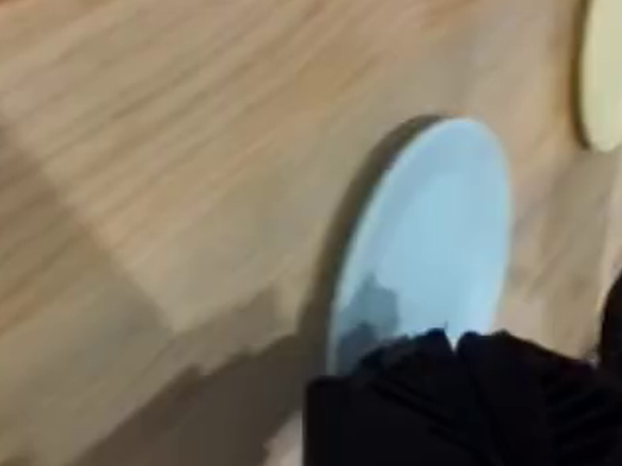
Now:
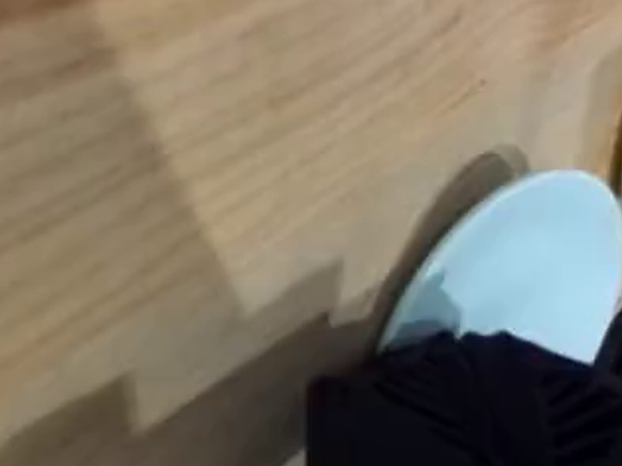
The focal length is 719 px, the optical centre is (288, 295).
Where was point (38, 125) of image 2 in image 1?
out of view
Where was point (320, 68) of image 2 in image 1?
[170, 71]
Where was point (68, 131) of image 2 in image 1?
out of view
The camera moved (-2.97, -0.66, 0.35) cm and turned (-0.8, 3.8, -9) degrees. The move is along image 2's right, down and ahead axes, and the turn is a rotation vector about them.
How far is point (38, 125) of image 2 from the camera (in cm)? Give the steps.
Same point in image 1: out of view, so can't triangulate
Estimated depth ≈ 8.8 cm
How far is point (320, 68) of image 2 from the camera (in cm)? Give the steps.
Same point in image 1: (170, 71)
Lens distortion: small
With the camera's turn undone = (170, 71) rotated by (0.8, -3.8, 9) degrees = (158, 38)
Shift in x = 158 - 320 = -162 px
Pixels from centre = 158 - 288 = -130 px
Depth = (focal length * move right - pixels from centre * move ahead) / shift = (719 * (-2.97) - (-130) * 0.35) / (-162) = (-2135.43 - (-45.5)) / (-162) = -2089.93 / (-162) = 12.9 cm
